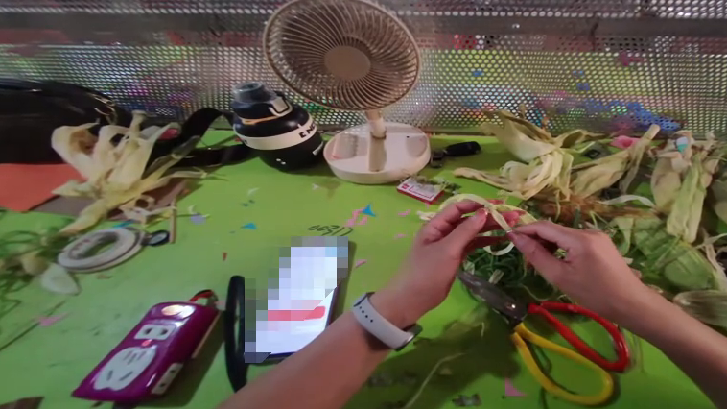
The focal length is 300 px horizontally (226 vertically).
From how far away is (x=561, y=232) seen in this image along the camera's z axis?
22.0cm

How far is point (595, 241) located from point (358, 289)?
0.968 feet

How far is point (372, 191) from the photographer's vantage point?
0.532 meters

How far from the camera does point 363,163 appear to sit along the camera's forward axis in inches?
21.23

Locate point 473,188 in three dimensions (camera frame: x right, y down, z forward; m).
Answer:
(0.182, -0.034, 0.483)

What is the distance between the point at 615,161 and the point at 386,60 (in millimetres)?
436

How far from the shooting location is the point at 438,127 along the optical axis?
0.616 metres

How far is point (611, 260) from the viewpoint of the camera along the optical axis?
0.197 meters

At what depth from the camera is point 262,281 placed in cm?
45.1

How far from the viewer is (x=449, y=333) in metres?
0.339

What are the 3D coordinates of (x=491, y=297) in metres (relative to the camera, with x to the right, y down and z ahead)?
(0.148, 0.145, 0.346)

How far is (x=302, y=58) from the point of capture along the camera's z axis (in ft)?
1.320

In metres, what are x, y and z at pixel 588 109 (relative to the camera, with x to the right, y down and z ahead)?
(0.489, -0.276, 0.530)

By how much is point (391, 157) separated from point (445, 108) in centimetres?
21.7

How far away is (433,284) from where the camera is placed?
0.264 m

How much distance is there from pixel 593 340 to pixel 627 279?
150mm

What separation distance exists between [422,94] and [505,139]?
0.244m

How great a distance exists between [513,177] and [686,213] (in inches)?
9.70
